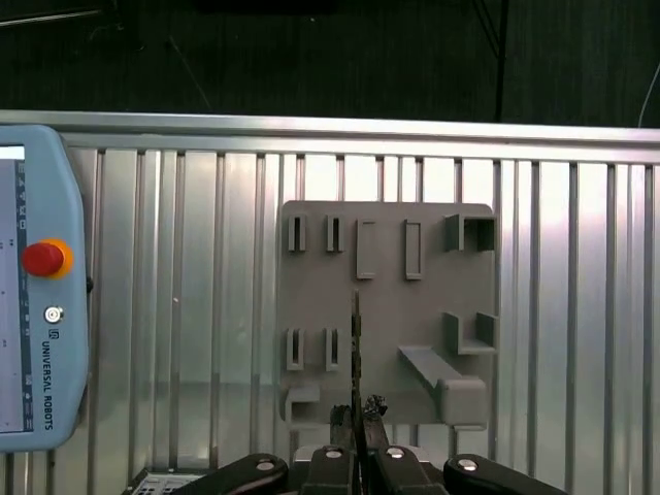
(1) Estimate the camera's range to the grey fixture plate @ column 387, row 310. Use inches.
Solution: Around 15.7 inches.
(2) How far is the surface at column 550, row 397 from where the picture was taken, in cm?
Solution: About 40.5 centimeters from the camera.
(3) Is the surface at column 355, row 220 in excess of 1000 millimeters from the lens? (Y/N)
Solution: N
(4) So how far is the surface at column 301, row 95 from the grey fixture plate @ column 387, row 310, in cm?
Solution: About 96.9 centimeters, straight-line.
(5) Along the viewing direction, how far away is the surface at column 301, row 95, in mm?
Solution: Its depth is about 1204 millimeters.
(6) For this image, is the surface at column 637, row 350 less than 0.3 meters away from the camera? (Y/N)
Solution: N
